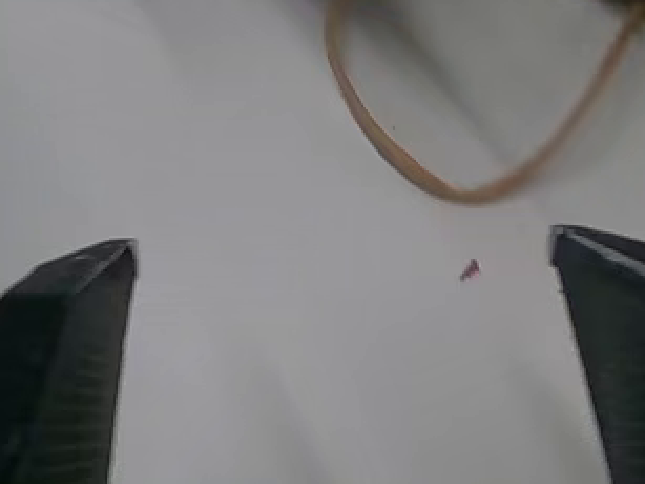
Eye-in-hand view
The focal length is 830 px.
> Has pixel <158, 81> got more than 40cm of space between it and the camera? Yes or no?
no
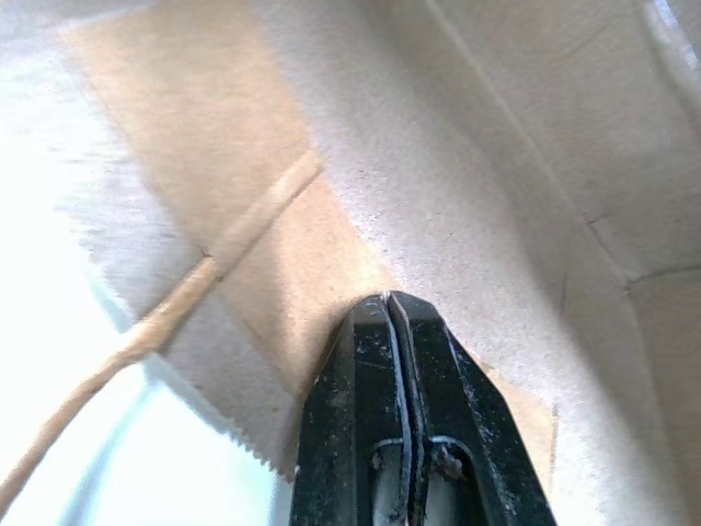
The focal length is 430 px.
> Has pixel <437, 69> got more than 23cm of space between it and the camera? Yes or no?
no
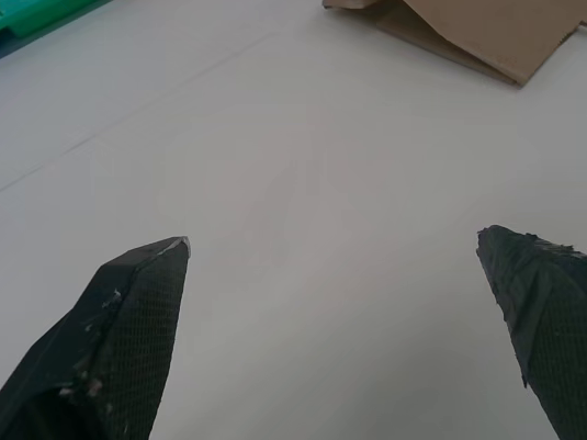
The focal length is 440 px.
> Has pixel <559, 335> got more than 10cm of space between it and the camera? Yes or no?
no
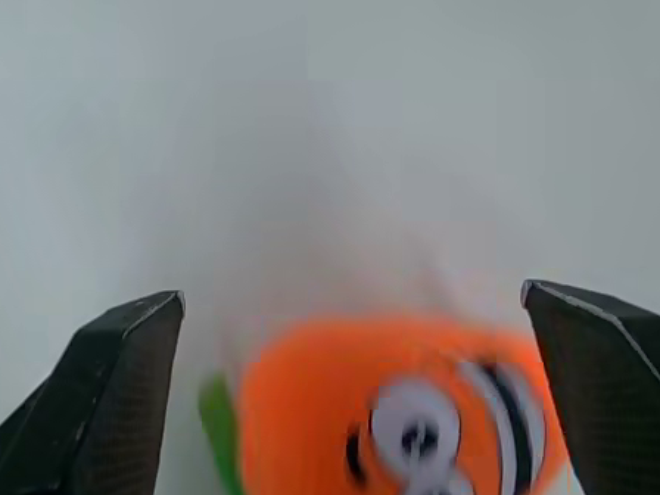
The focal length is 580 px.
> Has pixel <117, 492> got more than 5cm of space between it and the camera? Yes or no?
yes
